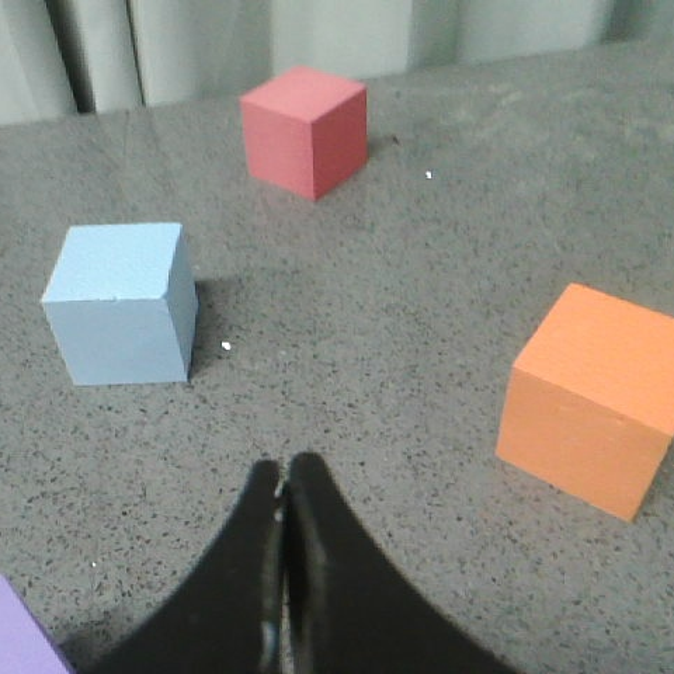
The red cube at (304, 129) and the orange cube at (603, 398): which is further from the camera? Reply in plain English.
Of the red cube at (304, 129) and the orange cube at (603, 398), the camera is farther from the red cube.
I'd like to know the width of the red cube at (304, 129). (Unit: cm) Roughly is fine. Reply in plain English.
The true width of the red cube at (304, 129) is 8cm.
